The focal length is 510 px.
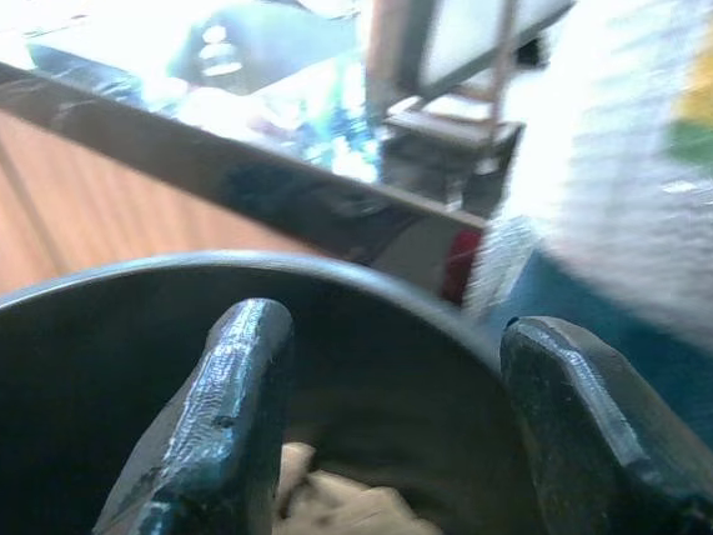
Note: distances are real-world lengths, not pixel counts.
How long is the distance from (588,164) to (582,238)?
0.113 ft

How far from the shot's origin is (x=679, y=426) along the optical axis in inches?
2.52

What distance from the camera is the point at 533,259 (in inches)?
10.96

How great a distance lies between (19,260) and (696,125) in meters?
1.153

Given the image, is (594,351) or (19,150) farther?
(19,150)

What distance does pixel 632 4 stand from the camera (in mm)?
156

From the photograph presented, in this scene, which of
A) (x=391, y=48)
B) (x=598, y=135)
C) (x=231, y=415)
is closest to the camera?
(x=231, y=415)

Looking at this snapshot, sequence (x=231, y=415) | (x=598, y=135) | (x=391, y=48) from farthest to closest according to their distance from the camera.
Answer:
(x=391, y=48), (x=598, y=135), (x=231, y=415)

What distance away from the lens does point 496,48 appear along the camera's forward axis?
36.2 cm

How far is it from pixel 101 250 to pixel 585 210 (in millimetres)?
894

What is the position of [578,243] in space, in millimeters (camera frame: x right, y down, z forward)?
(95, -10, 218)

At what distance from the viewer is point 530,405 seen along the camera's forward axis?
3.54 inches

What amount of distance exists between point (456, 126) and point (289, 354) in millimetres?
369

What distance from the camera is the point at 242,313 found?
86 millimetres

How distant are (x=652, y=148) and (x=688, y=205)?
22 millimetres

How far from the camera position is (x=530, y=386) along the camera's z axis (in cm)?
9.0

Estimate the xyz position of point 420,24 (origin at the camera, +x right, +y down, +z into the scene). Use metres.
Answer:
(0.038, -0.145, 0.306)

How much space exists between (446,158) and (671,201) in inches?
10.75

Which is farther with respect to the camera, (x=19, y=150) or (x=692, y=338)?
(x=19, y=150)

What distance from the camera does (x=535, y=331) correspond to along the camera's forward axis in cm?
8.7

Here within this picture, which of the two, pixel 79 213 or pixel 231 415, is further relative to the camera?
pixel 79 213

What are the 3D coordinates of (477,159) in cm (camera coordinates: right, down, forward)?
(9.9, -8.8, 41.8)

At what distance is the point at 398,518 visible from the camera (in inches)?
9.89
